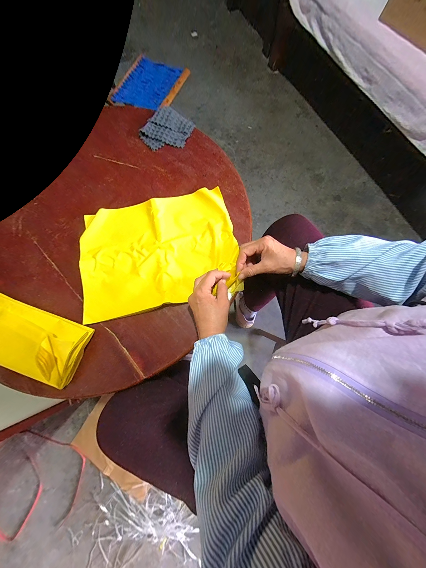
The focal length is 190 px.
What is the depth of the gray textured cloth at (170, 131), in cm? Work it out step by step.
Edge pixels: (179, 113), (153, 150)
Physical span ≈ 12.3 cm
Span in pixels = √((179 − 153)² + (150 − 113)²) = 45 px
Distance from the camera = focal length × physical span / span in pixels = 190 × 12.3 / 45 = 51.9 cm
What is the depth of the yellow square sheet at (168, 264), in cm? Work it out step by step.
Edge pixels: (80, 276), (237, 240)
Physical span ≈ 36.1 cm
Span in pixels = √((237 − 80)² + (276 − 240)²) = 161 px
Distance from the camera = focal length × physical span / span in pixels = 190 × 36.1 / 161 = 42.6 cm
